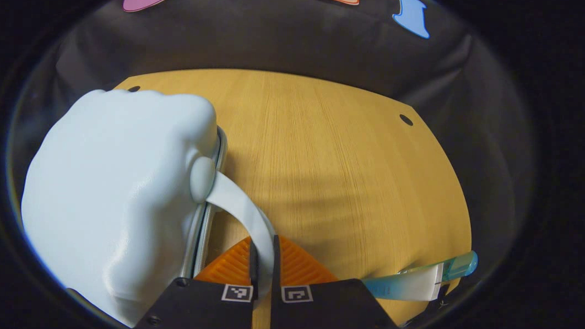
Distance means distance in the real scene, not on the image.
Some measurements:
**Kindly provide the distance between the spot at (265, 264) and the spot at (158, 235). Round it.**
8 cm

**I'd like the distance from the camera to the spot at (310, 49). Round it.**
40 cm

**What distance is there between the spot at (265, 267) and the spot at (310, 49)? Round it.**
54 cm

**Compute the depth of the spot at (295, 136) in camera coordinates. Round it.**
28 cm

